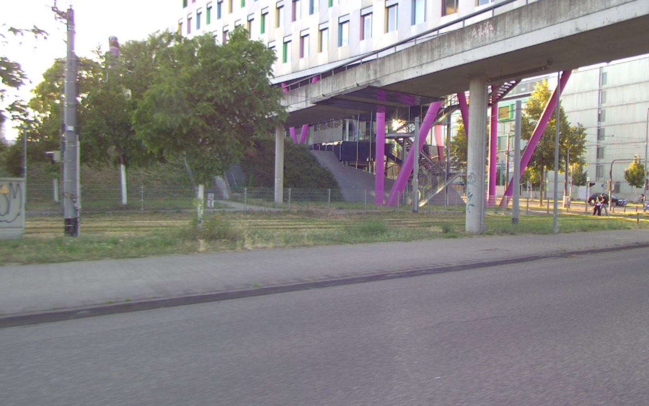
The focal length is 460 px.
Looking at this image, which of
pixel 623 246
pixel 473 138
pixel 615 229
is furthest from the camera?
pixel 615 229

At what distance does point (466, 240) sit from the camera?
46.4 ft

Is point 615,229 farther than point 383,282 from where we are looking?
Yes

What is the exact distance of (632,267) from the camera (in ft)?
33.6

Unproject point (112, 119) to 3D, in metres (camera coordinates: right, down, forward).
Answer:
(-12.13, -4.59, 26.70)

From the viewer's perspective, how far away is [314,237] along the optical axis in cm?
1300

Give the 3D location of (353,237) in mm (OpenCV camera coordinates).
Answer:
(836, 957, 13442)

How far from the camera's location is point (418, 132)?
34813 mm

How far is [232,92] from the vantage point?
1210 centimetres

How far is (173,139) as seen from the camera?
11925 millimetres

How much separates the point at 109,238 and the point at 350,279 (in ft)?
20.9

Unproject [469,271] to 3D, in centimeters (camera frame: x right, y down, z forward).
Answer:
(299, 135, 945)

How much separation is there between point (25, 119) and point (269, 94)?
5806 millimetres

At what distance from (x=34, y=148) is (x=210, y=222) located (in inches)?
674

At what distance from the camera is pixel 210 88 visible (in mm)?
11241

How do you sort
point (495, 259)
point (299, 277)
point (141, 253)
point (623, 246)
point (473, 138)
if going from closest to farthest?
point (299, 277) < point (141, 253) < point (495, 259) < point (623, 246) < point (473, 138)

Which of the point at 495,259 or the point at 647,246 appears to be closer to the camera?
the point at 495,259

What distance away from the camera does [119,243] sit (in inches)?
421

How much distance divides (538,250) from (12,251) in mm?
12323

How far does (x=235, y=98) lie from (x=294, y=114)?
19325mm

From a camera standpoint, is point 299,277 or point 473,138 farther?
point 473,138

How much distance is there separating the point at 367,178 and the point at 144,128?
34645 mm

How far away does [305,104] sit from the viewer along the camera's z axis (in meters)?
26.4
